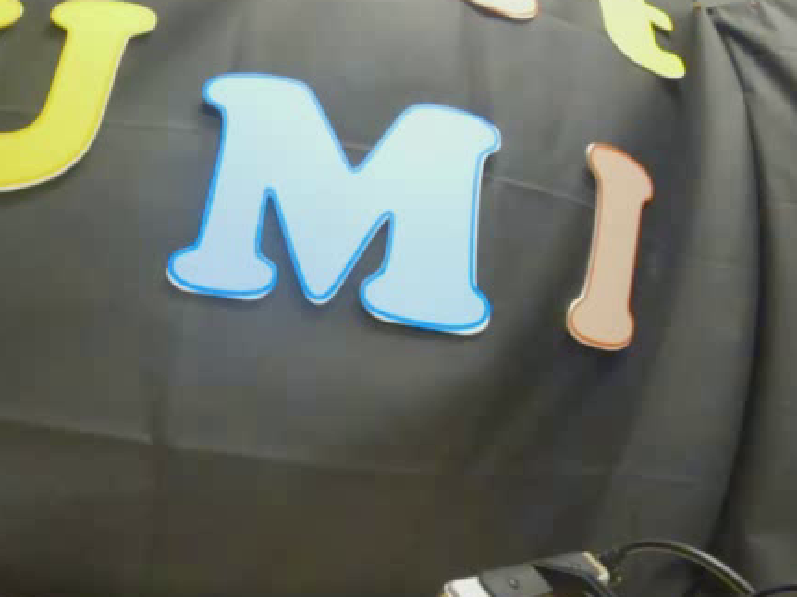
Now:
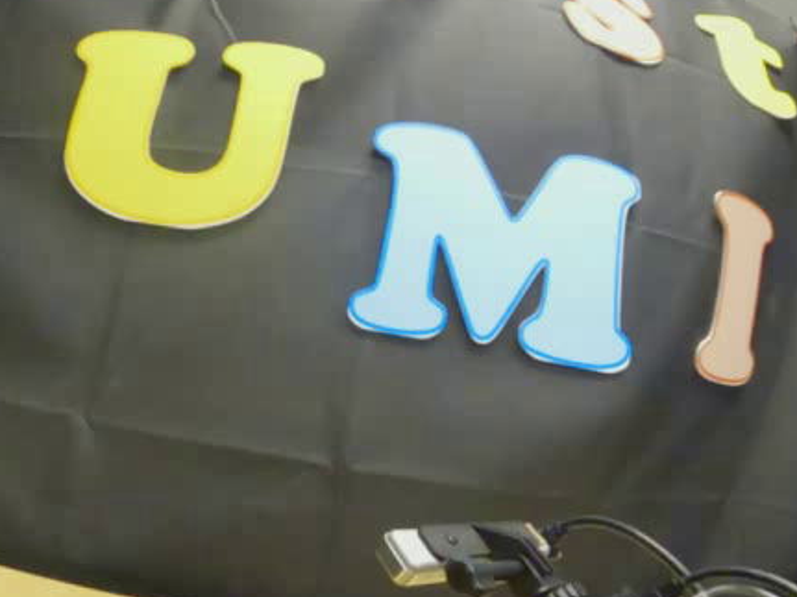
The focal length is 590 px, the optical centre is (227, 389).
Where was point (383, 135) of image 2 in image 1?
[214, 87]
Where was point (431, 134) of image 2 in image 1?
[267, 84]
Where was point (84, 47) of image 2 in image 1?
out of view
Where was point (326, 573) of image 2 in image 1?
[154, 562]
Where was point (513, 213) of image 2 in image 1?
[353, 164]
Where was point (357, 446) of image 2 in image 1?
[180, 420]
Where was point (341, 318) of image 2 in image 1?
[160, 281]
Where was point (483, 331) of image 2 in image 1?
[319, 290]
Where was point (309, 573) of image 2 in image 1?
[135, 561]
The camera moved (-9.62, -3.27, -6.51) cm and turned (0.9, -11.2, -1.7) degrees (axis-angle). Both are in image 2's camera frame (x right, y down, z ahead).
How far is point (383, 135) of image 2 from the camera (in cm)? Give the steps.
Same point in image 1: (214, 87)
Lens distortion: too large to triangulate
Depth by eye ≈ 76.0 cm
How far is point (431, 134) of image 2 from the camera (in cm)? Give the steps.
Same point in image 1: (267, 84)
Lens distortion: too large to triangulate
Depth by eye ≈ 75.4 cm
